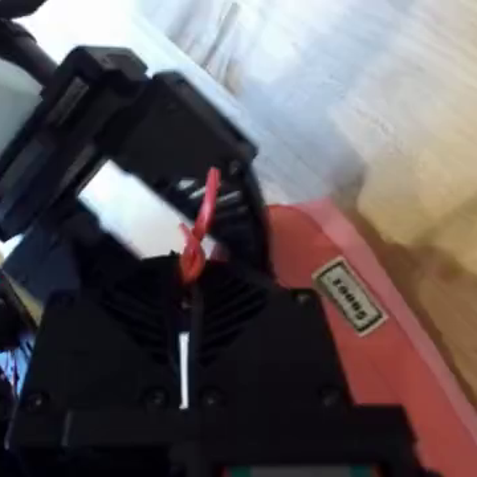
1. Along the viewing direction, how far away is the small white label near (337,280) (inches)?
About 9.1 in from the camera.
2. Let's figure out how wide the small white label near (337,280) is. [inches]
Probably around 0.6 in.
